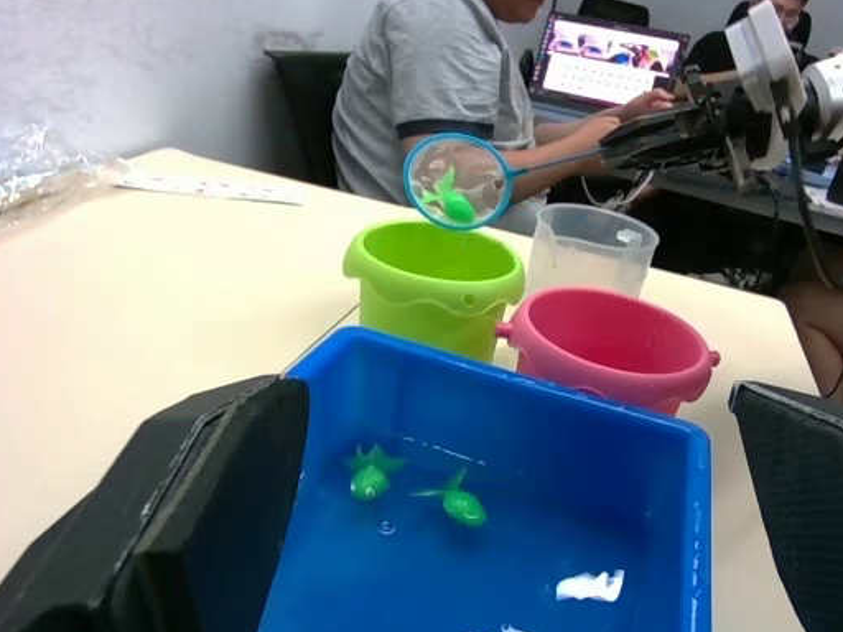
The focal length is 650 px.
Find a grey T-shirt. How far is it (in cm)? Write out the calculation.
Position in the image: (433, 68)
Edge pixels: (332, 121), (506, 42)
Size in pixels = √((506 - 332)² + (121 - 42)²) = 191 px
True size ≈ 27.4 cm
Distance from the camera = focal length × true size / size in pixels = 650 × 27.4 / 191 = 93.2 cm
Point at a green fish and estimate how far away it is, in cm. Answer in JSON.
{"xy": [371, 468], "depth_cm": 31.5}
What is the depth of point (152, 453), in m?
0.07
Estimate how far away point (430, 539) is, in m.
0.30
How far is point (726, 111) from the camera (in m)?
0.36
